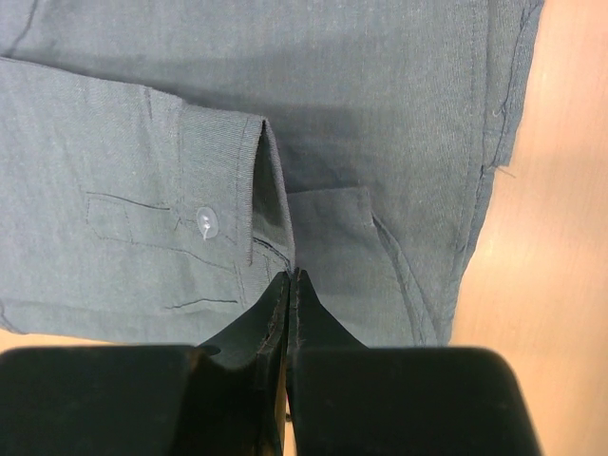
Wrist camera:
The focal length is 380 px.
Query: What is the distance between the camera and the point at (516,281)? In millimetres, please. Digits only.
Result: 184
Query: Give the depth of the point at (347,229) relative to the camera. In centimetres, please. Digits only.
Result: 18.7
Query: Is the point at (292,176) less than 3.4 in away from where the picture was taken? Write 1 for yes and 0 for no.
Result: 0
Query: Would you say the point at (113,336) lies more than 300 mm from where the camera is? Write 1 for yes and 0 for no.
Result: 0
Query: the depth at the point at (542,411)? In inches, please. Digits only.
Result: 8.2
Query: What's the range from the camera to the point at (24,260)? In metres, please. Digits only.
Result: 0.231
